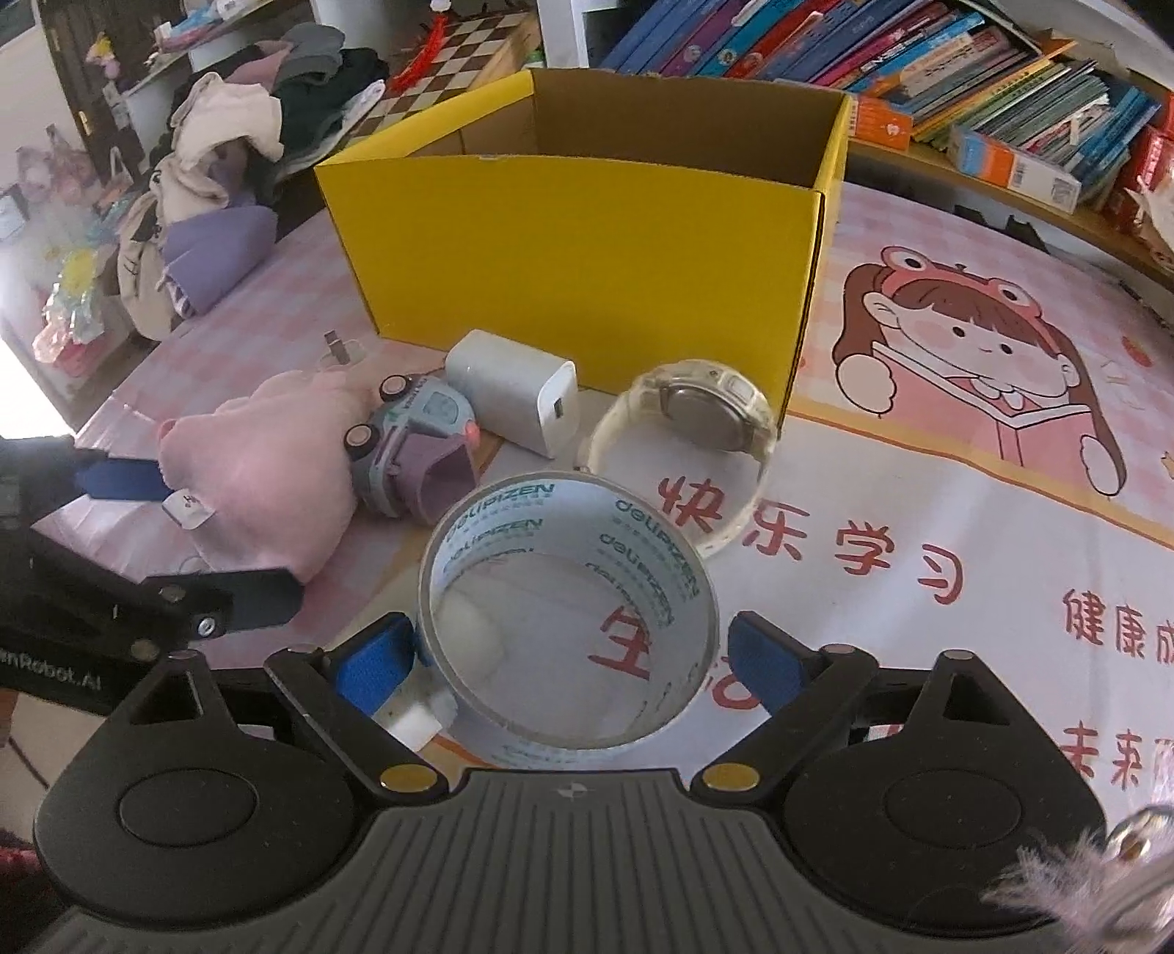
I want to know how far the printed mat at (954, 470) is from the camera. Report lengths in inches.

Maybe 8.4 inches.

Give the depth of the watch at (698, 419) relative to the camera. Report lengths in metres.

About 0.218 metres.

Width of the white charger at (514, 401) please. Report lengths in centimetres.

roughly 4.2 centimetres

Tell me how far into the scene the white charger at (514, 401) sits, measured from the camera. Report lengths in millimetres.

It's roughly 219 millimetres from the lens.

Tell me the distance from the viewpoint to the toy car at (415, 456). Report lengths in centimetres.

It's about 20.9 centimetres away.

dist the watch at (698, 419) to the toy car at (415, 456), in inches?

Just about 4.5 inches.

